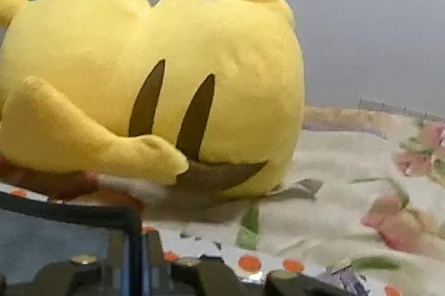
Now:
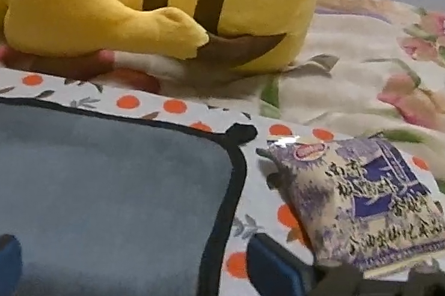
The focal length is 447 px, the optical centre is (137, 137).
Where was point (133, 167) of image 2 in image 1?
out of view
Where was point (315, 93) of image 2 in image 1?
[296, 219]
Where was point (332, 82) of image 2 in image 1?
[315, 207]
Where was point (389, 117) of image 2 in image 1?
[370, 242]
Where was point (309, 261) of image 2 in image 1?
out of view
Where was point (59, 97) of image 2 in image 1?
hidden
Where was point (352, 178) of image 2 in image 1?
out of view
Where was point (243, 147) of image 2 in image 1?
hidden
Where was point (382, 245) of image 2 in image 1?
out of view
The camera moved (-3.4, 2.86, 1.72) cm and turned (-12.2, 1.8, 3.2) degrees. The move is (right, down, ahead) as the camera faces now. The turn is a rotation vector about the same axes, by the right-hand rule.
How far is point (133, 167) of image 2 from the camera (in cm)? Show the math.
Match in image 1: out of view, so can't triangulate
Depth ≈ 30.7 cm
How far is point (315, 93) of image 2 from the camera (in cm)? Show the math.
Match in image 1: (296, 219)
Lens distortion: too large to triangulate
Depth ≈ 46.8 cm
